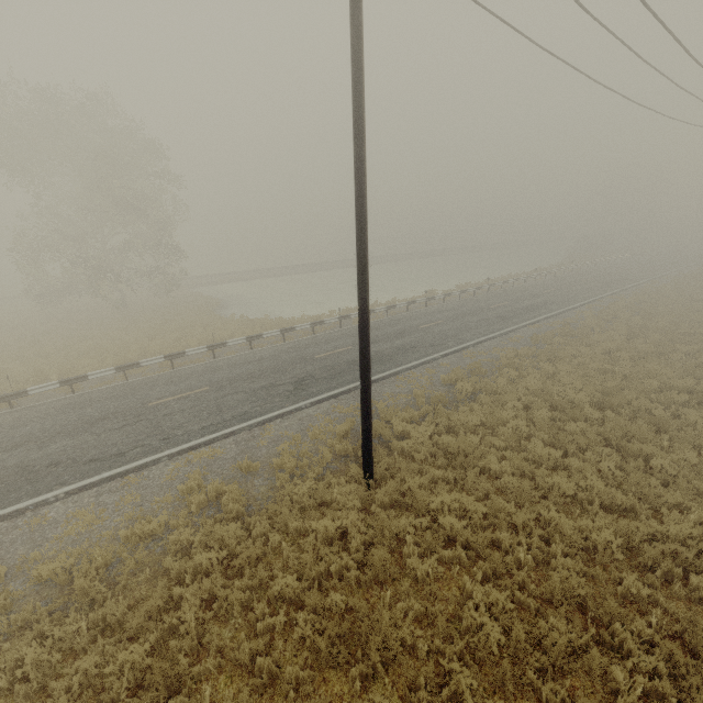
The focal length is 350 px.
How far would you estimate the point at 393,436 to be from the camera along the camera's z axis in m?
10.9

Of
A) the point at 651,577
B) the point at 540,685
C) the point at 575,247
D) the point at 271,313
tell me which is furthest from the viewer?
the point at 575,247

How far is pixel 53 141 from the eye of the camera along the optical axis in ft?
82.5

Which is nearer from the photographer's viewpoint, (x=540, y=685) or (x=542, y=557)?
(x=540, y=685)

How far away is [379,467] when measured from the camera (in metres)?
10.1

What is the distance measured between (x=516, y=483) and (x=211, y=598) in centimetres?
706

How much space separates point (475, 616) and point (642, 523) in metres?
4.68

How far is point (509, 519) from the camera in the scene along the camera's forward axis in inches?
309

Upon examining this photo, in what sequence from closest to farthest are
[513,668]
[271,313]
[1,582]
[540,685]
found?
[540,685]
[513,668]
[1,582]
[271,313]

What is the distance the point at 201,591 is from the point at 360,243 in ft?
23.8

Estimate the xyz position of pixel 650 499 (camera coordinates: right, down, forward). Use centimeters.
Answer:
(702, 346, 824)

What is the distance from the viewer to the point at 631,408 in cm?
1200

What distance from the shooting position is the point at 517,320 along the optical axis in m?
22.3

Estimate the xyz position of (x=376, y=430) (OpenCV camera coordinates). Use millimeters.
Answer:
(786, 2498, 11180)

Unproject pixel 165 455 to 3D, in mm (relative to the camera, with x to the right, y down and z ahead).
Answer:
(-5603, 3124, 10578)

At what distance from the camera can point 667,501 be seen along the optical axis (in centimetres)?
824

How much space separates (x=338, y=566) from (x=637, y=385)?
12952mm

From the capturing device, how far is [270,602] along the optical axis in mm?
6613

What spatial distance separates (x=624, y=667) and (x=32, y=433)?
645 inches

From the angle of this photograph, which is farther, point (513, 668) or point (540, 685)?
point (513, 668)

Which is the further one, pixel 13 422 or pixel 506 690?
pixel 13 422
